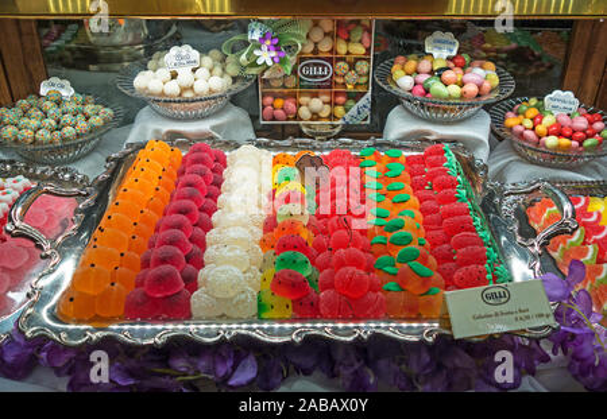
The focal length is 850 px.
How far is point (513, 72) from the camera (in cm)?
133.6
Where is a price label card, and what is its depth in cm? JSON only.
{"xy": [498, 309], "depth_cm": 86.7}
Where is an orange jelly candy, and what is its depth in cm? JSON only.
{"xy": [91, 279], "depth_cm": 92.0}
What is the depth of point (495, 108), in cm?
133.6
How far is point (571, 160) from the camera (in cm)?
123.3
